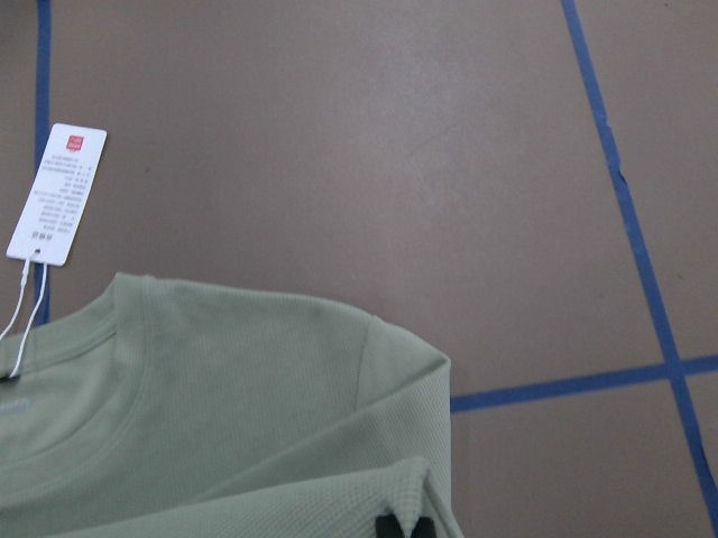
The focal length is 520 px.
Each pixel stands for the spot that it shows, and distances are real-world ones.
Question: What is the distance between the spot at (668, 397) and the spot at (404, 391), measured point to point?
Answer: 0.150 m.

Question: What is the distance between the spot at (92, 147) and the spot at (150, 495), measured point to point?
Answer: 0.214 m.

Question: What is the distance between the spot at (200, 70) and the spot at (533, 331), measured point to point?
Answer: 0.271 m.

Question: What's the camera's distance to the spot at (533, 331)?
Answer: 0.300 m.

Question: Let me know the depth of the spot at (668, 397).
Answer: 0.291 m.

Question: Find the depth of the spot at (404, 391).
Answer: 0.279 m.

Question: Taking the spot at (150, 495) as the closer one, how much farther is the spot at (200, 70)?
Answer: 0.072 m.

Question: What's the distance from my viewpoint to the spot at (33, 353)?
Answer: 0.294 m.

